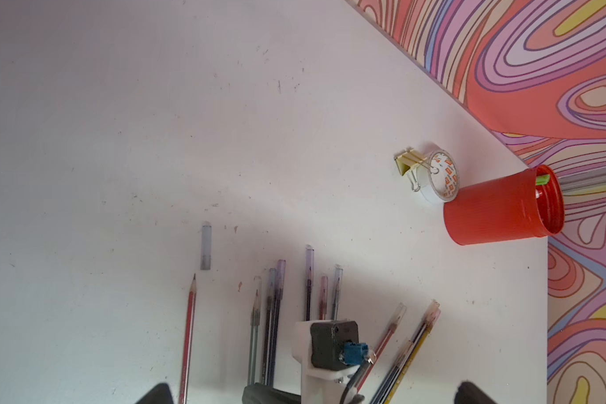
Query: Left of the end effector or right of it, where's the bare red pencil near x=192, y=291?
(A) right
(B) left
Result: (B)
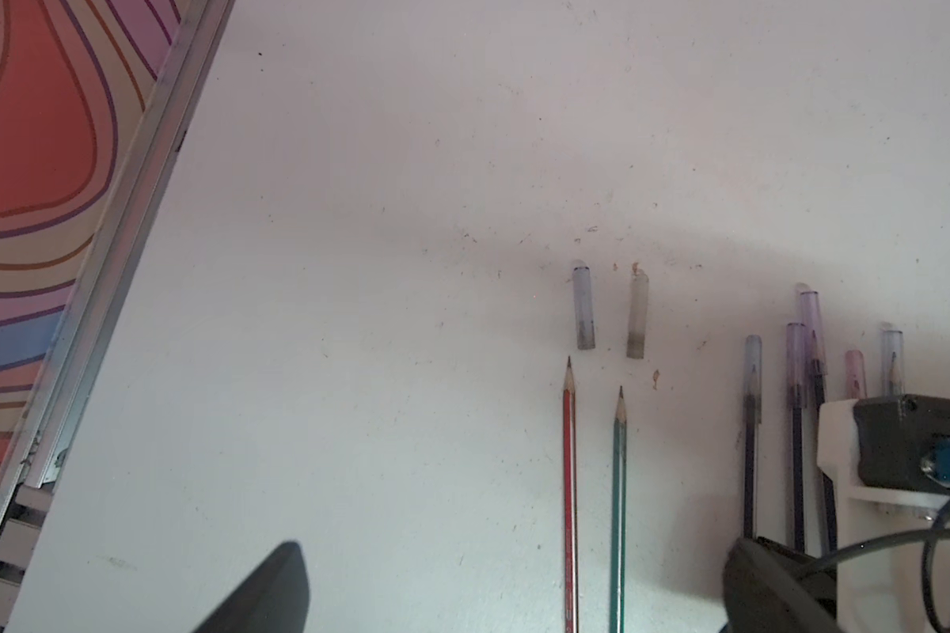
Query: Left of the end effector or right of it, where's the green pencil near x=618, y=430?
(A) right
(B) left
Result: (A)
